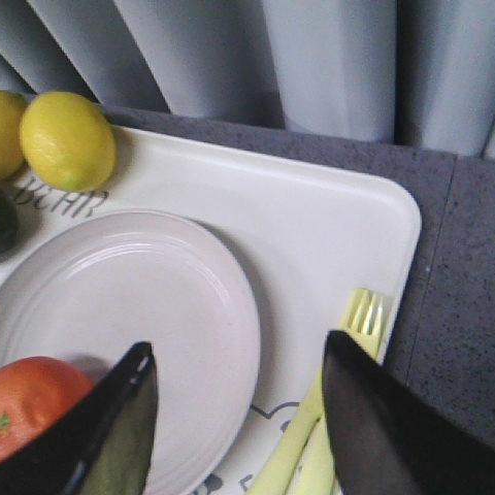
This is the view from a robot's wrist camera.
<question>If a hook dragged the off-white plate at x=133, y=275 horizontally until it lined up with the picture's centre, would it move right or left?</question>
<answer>Right.</answer>
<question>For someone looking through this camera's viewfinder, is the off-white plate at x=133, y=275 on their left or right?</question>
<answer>Left.</answer>
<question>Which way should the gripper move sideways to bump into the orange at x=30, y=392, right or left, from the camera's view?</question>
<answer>Left.</answer>
